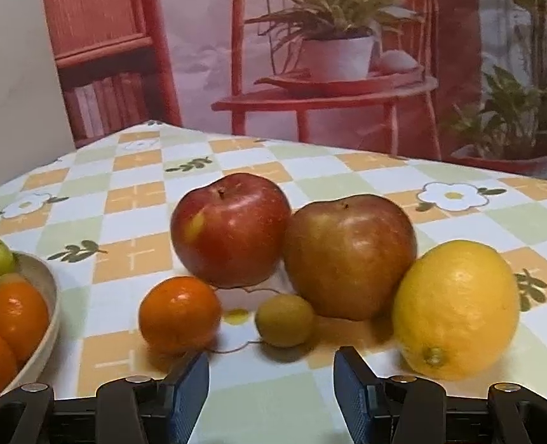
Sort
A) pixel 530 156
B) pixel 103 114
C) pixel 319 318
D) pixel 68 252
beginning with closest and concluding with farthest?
pixel 319 318 < pixel 68 252 < pixel 103 114 < pixel 530 156

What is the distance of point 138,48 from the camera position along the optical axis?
78.6 cm

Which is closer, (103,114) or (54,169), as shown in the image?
(54,169)

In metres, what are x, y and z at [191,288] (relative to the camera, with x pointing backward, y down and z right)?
(-0.217, 0.031, -0.038)

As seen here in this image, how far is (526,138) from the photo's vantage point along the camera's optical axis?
100.6cm

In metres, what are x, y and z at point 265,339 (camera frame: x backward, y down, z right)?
(-0.217, 0.055, -0.004)

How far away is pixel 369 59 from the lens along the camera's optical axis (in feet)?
2.874

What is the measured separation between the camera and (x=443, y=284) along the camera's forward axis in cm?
17.3

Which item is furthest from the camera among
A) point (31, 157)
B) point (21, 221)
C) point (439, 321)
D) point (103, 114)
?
point (31, 157)

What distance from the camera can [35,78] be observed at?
40.52 inches

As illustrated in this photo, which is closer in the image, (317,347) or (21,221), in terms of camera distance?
(317,347)

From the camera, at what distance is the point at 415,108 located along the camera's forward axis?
0.935 metres

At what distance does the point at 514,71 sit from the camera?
0.931 meters

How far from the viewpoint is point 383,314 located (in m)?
0.233

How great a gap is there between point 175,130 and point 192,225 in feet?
1.285

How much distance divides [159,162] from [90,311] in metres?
0.257

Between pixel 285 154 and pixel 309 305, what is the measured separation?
27.6cm

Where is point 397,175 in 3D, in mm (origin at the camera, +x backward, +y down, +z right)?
(-399, -41, 106)

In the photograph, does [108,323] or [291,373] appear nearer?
[291,373]

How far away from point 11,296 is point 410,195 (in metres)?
0.288

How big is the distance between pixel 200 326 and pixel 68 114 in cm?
74.1

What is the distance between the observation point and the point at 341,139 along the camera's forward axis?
36.97 inches

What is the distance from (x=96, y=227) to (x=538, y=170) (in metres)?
1.063
